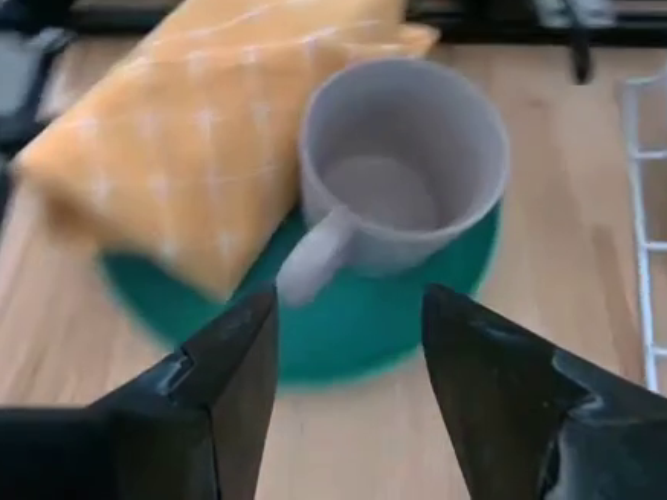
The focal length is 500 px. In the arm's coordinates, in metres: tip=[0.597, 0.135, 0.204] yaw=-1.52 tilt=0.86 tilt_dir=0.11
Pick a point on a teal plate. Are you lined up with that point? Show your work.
Teal plate: pixel (350, 334)
Where the gripper would land if lowered vertically: (342, 420)
Offset right in the picture ≈ 0.005 m
Offset up in the picture ≈ 0.048 m
Picture right, in the arm's axes = (cos(yaw), sin(yaw)) = (cos(-1.52), sin(-1.52)) = (0.051, -0.999)
Picture up, in the arm's axes = (-sin(yaw), cos(yaw)) = (0.999, 0.051)
Move = offset right × picture right + offset up × picture up = 0.005 × (0.051, -0.999) + 0.048 × (0.999, 0.051) = (0.048, -0.003) m
Target = tip + move = (0.597, 0.135) + (0.048, -0.003) = (0.645, 0.132) m
Distance to move = √(0.048² + (-0.003)²) = 0.048 m
Lined up (within 0.02 m)? 0.048 ≥ 0.02, so no
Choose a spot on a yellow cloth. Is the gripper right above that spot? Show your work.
Yellow cloth: pixel (161, 165)
Where the gripper would land if lowered vertically: (342, 420)
Offset right in the picture ≈ -0.095 m
Offset up in the picture ≈ 0.116 m
Picture right, in the arm's axes = (cos(yaw), sin(yaw)) = (cos(-1.52), sin(-1.52)) = (0.051, -0.999)
Picture up, in the arm's axes = (-sin(yaw), cos(yaw)) = (0.999, 0.051)
Move = offset right × picture right + offset up × picture up = -0.095 × (0.051, -0.999) + 0.116 × (0.999, 0.051) = (0.111, 0.101) m
Target = tip + move = (0.597, 0.135) + (0.111, 0.101) = (0.708, 0.236) m
Distance to move = √(0.111² + 0.101²) = 0.150 m
Lined up (within 0.02 m)? 0.150 ≥ 0.02, so no
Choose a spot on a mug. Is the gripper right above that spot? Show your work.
Mug: pixel (405, 151)
Where the gripper would land if lowered vertically: (342, 420)
Offset right in the picture ≈ 0.044 m
Offset up in the picture ≈ 0.158 m
Picture right, in the arm's axes = (cos(yaw), sin(yaw)) = (cos(-1.52), sin(-1.52)) = (0.051, -0.999)
Picture up, in the arm's axes = (-sin(yaw), cos(yaw)) = (0.999, 0.051)
Move = offset right × picture right + offset up × picture up = 0.044 × (0.051, -0.999) + 0.158 × (0.999, 0.051) = (0.160, -0.036) m
Target = tip + move = (0.597, 0.135) + (0.160, -0.036) = (0.757, 0.099) m
Distance to move = √(0.160² + (-0.036)²) = 0.164 m
Lined up (within 0.02 m)? 0.164 ≥ 0.02, so no
